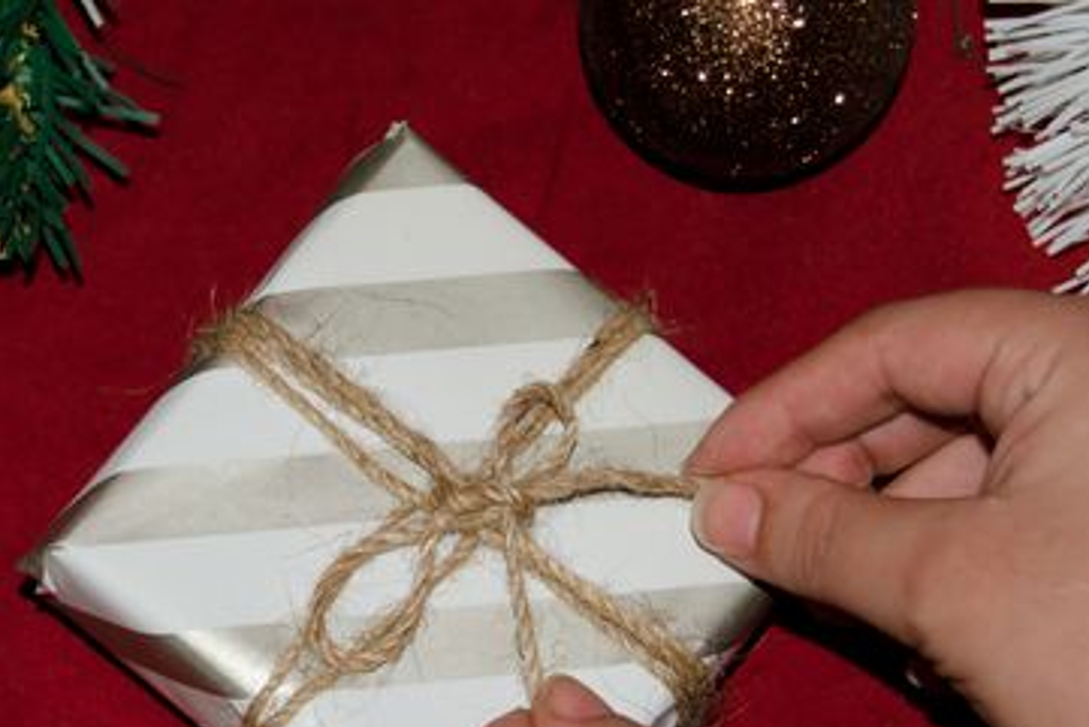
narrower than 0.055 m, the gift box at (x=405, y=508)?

No

